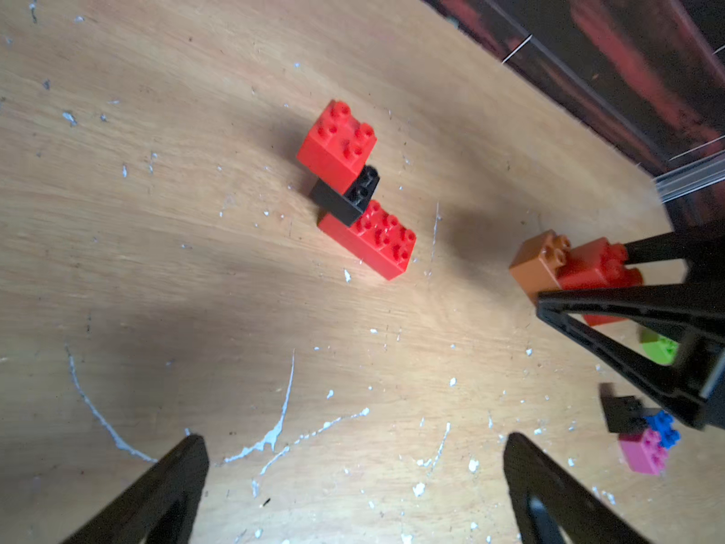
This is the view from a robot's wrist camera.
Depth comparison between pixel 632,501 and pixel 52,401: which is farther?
Pixel 632,501.

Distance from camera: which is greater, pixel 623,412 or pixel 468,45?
Pixel 468,45.

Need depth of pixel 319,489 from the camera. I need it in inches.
Roughly 6.2 in.

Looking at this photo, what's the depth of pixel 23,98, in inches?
Roughly 5.4 in.

